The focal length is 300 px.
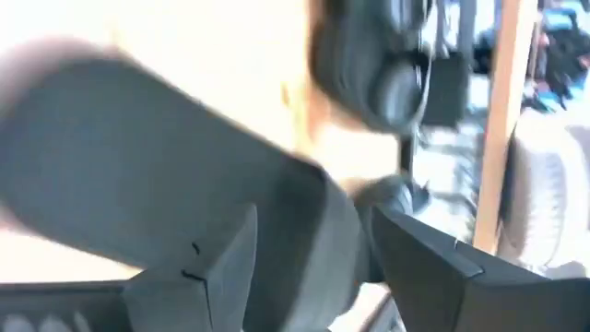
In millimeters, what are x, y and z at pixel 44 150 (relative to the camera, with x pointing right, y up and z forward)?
(-97, 6, 116)

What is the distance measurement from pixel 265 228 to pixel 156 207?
0.076m

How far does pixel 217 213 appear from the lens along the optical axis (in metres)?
0.189

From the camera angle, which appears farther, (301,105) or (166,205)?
(301,105)

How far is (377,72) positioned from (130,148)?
0.233m

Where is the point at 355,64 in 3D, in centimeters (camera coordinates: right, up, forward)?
(5.3, 8.8, 25.8)

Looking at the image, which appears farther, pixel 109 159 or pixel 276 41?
pixel 276 41

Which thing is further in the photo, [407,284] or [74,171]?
[74,171]

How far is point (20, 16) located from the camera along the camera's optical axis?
0.110 meters

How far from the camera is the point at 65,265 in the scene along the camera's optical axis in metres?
0.131

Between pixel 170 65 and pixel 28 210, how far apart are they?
91 mm

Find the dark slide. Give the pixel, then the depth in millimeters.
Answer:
(139,157), 145 millimeters

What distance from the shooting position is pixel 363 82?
276 millimetres

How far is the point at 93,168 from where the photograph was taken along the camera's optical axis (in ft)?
0.424

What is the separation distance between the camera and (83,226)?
0.130 meters

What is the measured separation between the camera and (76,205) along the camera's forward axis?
12.6 cm

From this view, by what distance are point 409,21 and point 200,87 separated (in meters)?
0.245

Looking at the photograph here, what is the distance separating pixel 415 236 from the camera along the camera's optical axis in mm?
80
